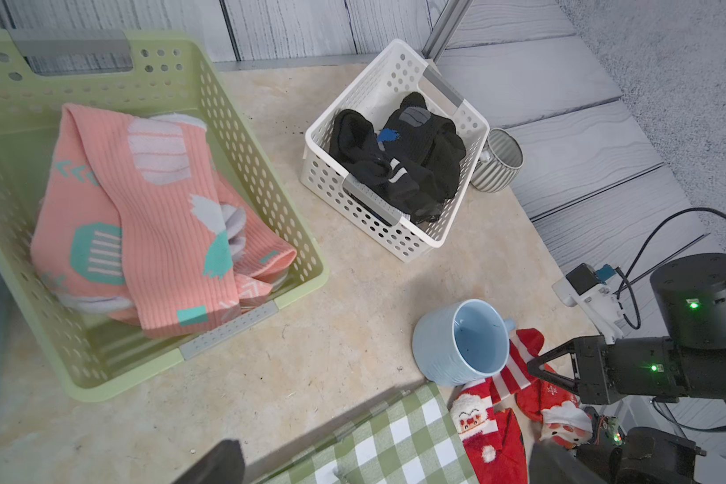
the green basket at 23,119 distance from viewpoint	286 mm
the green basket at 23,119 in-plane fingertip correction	left 340 mm / up 88 mm
